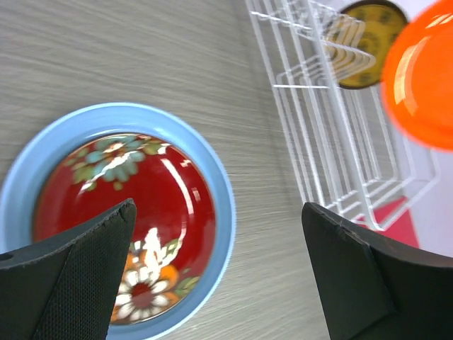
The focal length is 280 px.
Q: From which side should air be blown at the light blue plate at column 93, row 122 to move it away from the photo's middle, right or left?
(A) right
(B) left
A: A
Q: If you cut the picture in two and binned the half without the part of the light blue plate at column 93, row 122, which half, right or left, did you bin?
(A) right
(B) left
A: A
